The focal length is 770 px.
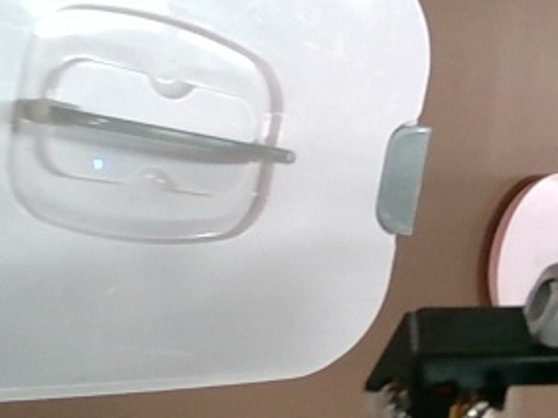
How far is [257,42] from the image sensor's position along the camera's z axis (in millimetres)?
368

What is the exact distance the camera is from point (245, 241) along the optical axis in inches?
15.14

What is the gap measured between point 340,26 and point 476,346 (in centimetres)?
27.4

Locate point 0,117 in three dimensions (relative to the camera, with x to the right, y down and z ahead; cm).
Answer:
(-10.3, -3.5, 30.9)

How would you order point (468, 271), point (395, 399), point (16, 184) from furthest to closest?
point (468, 271) > point (16, 184) > point (395, 399)

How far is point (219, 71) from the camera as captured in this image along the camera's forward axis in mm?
359

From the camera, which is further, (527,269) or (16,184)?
(527,269)

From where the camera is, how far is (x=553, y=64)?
2.444 feet

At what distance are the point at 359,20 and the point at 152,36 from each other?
0.117 meters

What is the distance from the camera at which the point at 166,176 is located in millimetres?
353

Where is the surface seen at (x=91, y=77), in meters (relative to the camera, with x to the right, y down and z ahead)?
(-0.074, -0.053, 0.326)

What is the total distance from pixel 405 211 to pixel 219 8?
16.0 centimetres

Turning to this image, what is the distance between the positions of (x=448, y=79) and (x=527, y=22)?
0.123 m

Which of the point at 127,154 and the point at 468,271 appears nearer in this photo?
the point at 127,154

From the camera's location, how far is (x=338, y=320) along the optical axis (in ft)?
1.414

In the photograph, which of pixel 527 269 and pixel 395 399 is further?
pixel 527 269

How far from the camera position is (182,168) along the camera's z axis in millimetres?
357

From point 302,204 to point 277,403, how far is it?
0.264 meters

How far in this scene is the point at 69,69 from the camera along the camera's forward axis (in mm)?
320

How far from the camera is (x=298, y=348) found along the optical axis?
419 mm

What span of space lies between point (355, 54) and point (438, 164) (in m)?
0.290

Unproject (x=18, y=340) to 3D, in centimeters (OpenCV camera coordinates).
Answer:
(-10.2, 5.3, 32.8)

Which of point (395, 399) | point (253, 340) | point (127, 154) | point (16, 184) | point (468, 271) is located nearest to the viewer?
point (395, 399)
